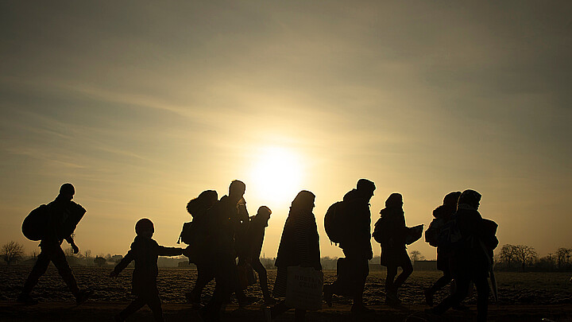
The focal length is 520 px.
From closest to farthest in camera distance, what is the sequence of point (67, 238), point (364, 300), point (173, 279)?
point (67, 238) → point (364, 300) → point (173, 279)

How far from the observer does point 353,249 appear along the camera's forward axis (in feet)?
35.3

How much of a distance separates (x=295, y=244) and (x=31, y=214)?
5.77 meters

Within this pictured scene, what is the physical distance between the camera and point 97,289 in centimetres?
1530

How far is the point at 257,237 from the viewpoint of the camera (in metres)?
12.2

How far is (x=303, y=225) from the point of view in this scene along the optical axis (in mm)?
9312

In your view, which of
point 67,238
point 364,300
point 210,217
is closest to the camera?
point 210,217

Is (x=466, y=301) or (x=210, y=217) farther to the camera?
(x=466, y=301)

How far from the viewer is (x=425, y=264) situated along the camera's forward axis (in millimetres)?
75250

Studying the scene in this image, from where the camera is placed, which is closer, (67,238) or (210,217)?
(210,217)

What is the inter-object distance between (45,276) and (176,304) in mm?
11538

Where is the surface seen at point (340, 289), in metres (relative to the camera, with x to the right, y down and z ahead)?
(1.13, 2.65, 10.72)

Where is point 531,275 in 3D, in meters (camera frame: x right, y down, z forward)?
(16.27, 7.59, 34.28)

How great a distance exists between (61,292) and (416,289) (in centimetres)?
1126

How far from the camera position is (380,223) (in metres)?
12.2

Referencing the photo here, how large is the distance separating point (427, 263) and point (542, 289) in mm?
60440

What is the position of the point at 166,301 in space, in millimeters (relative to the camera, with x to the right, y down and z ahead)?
(-3080, 3623, 13305)

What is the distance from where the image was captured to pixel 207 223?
30.3 feet

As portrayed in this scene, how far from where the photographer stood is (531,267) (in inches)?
2373

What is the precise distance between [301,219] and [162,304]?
4.54 meters

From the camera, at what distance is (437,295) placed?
16031mm

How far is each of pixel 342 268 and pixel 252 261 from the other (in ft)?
7.83

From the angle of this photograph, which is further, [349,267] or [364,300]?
[364,300]
